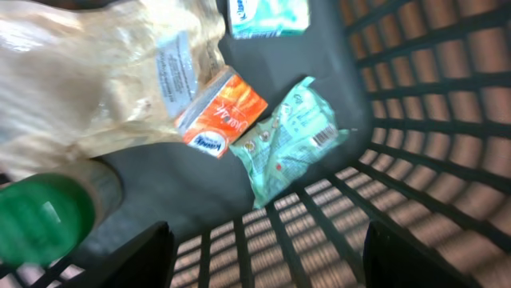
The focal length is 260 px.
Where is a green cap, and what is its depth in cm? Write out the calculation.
Location: (44, 216)
Endpoints: (47, 173), (47, 265)
Apparent span = 265 − 173 = 92 px
Physical span ≈ 7.0 cm
Distance from the camera = focal length × physical span / apparent span = 260 × 7.0 / 92 = 19.8 cm
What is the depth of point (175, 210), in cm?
28.5
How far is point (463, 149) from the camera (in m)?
0.18
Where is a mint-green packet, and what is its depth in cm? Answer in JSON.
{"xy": [291, 137], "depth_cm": 26.2}
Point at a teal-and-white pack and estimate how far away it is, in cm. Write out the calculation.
Location: (267, 16)
Endpoints: (227, 19), (309, 19)
Apparent span = 309 − 227 = 82 px
Physical span ≈ 7.8 cm
Distance from the camera = focal length × physical span / apparent span = 260 × 7.8 / 82 = 24.7 cm
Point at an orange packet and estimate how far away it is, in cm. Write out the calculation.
Location: (223, 112)
Endpoints: (191, 146), (248, 85)
Apparent span = √((248 − 191)² + (146 − 85)²) = 83 px
Physical span ≈ 7.6 cm
Distance from the camera = focal length × physical span / apparent span = 260 × 7.6 / 83 = 23.8 cm
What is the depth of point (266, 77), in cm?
27.0
